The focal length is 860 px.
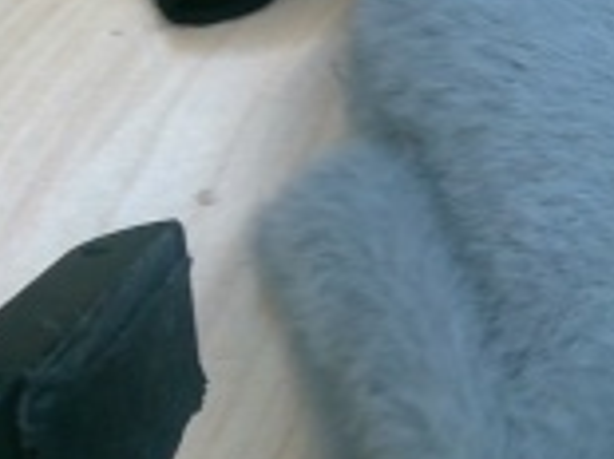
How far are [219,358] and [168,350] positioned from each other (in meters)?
0.076

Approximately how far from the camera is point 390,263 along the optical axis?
144mm

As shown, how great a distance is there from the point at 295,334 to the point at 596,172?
0.235 ft

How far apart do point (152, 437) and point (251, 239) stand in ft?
0.306

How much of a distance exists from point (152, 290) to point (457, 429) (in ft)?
0.172

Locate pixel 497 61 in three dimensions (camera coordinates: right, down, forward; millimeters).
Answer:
(33, -29, 146)

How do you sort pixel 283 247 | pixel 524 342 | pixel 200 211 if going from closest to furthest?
pixel 524 342, pixel 283 247, pixel 200 211

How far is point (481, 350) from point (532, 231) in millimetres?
20

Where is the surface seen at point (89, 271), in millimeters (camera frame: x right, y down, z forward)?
(-22, 5, 95)

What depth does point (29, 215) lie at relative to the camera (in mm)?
187

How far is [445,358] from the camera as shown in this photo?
13.0 cm

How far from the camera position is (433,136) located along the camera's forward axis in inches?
5.91

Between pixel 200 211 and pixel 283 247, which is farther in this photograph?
pixel 200 211

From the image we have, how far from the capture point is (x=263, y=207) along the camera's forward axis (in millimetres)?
189

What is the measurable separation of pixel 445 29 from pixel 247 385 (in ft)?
0.253

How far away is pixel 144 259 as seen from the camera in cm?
9.7

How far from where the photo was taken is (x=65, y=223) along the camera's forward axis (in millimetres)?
187

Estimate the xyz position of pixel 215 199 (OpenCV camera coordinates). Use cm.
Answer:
(-1.8, -0.6, 19.0)

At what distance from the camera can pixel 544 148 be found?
0.447 ft

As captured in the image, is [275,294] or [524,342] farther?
[275,294]

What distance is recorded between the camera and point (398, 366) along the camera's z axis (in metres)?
0.133

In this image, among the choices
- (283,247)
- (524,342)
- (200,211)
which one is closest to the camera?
(524,342)
